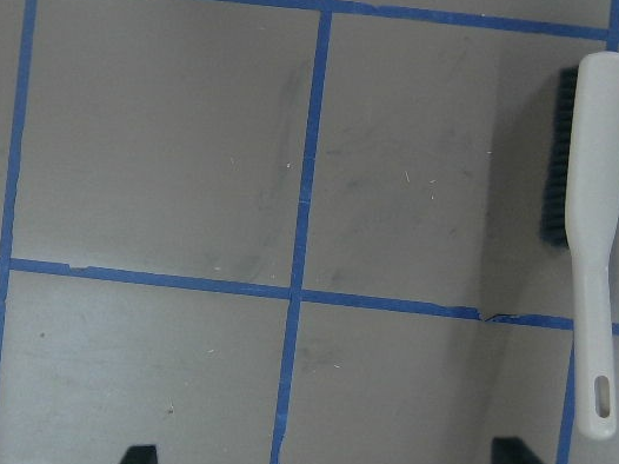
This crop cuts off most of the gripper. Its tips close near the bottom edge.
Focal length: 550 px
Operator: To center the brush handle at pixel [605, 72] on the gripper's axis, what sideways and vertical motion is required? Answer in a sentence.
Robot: Translate 222 mm right and 167 mm up.
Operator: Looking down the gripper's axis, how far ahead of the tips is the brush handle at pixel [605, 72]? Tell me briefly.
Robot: 255 mm forward.
